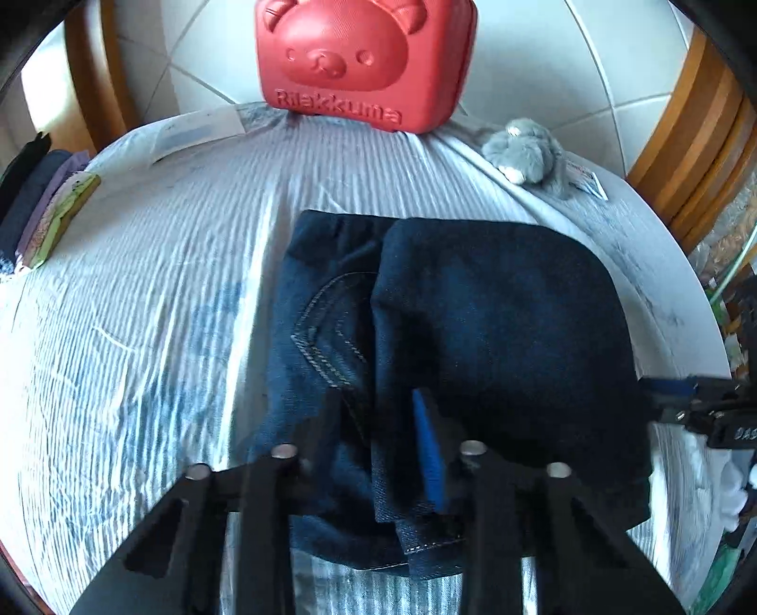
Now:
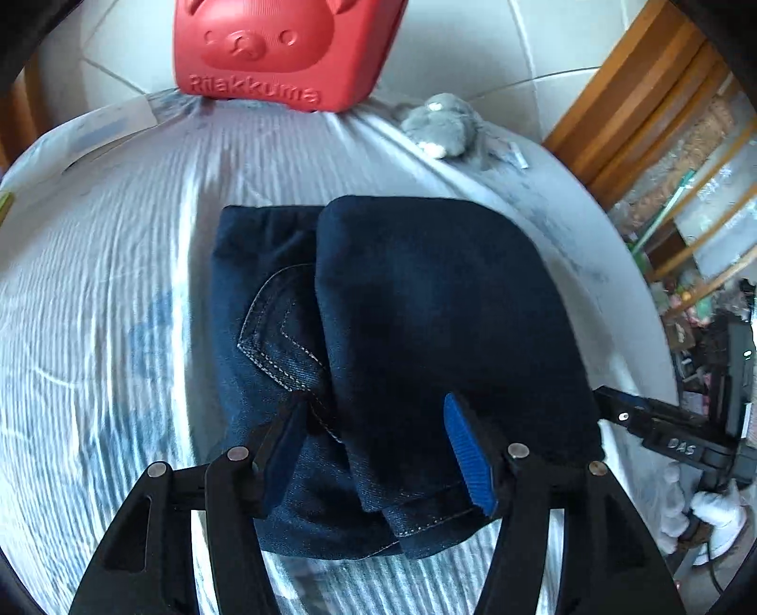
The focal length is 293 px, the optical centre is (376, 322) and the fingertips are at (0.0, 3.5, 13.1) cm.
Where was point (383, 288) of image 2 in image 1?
[439, 300]
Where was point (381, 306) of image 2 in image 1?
[433, 318]
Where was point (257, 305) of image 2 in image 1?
[318, 303]
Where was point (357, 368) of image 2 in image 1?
[399, 375]
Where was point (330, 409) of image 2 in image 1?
[367, 412]
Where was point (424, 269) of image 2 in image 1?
[485, 286]
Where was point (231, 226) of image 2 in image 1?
[306, 229]
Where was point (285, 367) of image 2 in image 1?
[333, 363]
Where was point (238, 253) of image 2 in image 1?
[309, 254]
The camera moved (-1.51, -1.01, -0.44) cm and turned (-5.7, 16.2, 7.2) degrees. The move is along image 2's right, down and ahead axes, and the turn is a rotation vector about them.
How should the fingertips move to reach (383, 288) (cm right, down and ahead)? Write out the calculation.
Same point in image 1: (439, 300)
Lens distortion: small
Without the rotation = (439, 300) rotated by (5.7, -16.2, -7.2) degrees = (351, 268)
Disparity in x = 351 − 383 = -32 px
Pixels from centre = 351 − 376 = -25 px
Depth = (focal length × move right − pixels from centre × move ahead) ÷ disparity = (293 × (-1.51) − (-25) × (-0.44)) ÷ (-32) = (-442.43 − 11) ÷ (-32) = -453.43 ÷ (-32) = 14.2 cm
Right of the camera = (x − centre x) × depth ÷ focal length = (383 − 376) × 14.2 ÷ 293 = 0.3 cm
Down from the camera = (y − centre y) × depth ÷ focal length = (288 − 322) × 14.2 ÷ 293 = -1.6 cm
From the fingertips = (right, down, depth) − fingertips = (0.3, -1.6, 14.2) − (0.0, 3.5, 13.1) = (0.3, -5.1, 1.1) cm
Between the fingers? no
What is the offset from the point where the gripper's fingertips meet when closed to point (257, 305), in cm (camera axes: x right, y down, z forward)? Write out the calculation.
Same point in image 1: (318, 303)
Lens distortion: too large to triangulate
Depth by eye ≈ 14.3 cm
Right of the camera ≈ -6.2 cm
Down from the camera ≈ -0.8 cm
From the fingertips = (right, down, depth) − fingertips = (-6.2, -0.8, 14.3) − (0.0, 3.5, 13.1) = (-6.2, -4.3, 1.2) cm
Between the fingers? no
